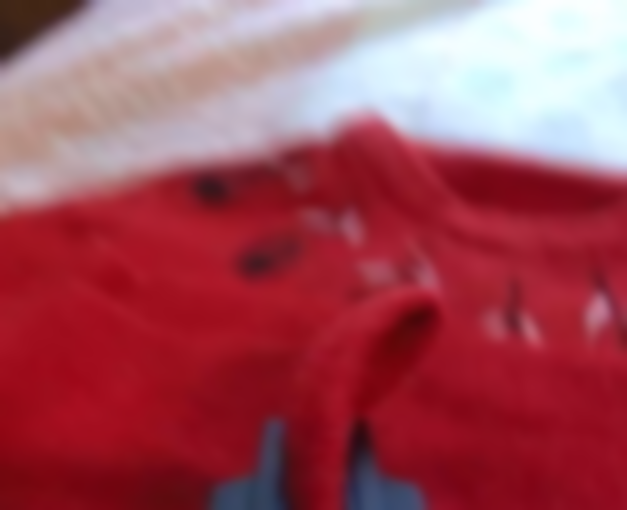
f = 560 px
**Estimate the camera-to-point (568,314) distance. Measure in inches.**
6.2 inches.

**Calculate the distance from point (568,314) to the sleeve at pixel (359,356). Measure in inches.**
Around 3.3 inches.

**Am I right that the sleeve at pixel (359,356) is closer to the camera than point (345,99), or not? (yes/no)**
Yes.

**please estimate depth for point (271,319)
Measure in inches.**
6.9 inches or so.

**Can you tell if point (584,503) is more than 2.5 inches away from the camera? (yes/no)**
Yes.

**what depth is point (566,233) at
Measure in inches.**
It's roughly 7.1 inches from the lens.

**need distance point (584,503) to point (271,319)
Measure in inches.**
roughly 4.2 inches

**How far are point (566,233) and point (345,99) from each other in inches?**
My estimate is 5.5 inches.

